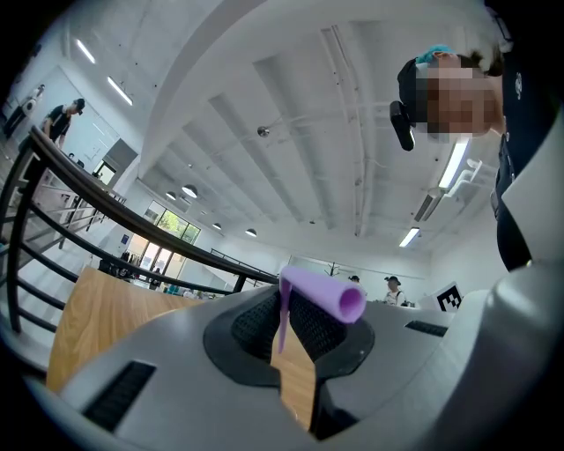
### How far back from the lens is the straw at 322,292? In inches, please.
2.6in

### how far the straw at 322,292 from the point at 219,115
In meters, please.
3.964m

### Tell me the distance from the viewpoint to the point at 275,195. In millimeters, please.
4890mm

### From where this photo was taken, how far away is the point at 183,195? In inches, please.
216.0in

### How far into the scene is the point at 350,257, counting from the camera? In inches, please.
184.0in

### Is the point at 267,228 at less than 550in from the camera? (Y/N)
Y

